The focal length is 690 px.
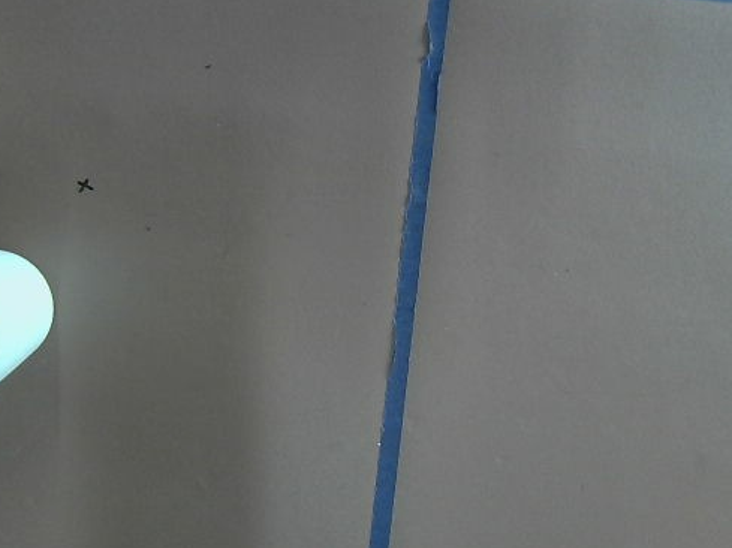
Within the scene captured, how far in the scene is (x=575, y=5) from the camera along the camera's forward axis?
33.7 cm

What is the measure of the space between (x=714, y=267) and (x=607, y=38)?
0.414ft

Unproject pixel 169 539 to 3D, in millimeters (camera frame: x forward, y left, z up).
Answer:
(359, 102, -138)

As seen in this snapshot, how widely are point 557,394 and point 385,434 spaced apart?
0.09 meters

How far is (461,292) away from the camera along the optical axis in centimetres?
35.0

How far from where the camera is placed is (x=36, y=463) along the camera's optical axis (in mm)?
352

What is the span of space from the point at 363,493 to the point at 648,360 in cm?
16.0

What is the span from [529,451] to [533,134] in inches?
6.33

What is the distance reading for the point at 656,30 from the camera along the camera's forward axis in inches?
13.39

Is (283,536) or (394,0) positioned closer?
(394,0)

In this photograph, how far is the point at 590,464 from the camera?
0.36 metres

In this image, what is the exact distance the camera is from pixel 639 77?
342 millimetres

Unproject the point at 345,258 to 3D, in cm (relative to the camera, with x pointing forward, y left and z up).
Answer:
(34.6, 1.1, 0.8)

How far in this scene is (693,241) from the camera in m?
0.35

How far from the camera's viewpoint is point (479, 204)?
34.6 centimetres

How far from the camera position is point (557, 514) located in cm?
36.5

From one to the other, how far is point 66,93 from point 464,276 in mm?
217

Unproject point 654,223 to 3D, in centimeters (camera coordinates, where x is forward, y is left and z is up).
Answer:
(35.0, -14.4, 2.5)

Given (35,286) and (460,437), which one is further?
(460,437)

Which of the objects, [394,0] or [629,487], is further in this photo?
[629,487]

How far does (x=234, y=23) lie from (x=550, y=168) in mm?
171
